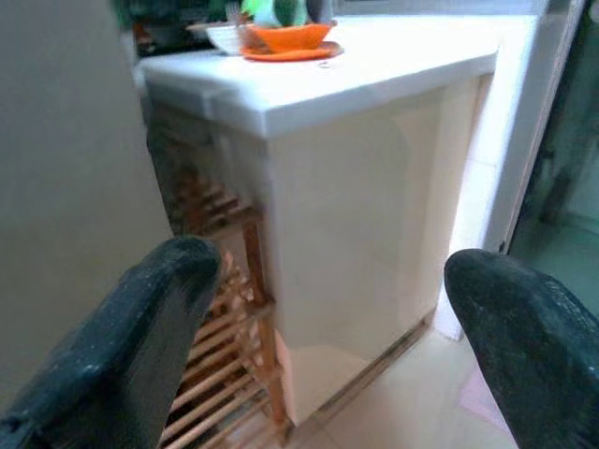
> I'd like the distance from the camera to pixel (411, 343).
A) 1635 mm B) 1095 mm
B
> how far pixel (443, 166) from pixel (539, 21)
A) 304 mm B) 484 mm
A
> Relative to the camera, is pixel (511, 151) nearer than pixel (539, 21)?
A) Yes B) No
B
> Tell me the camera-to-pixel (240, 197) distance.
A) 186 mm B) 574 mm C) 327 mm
B
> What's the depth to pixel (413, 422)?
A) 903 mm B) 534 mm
A
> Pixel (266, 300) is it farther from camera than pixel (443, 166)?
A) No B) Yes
A
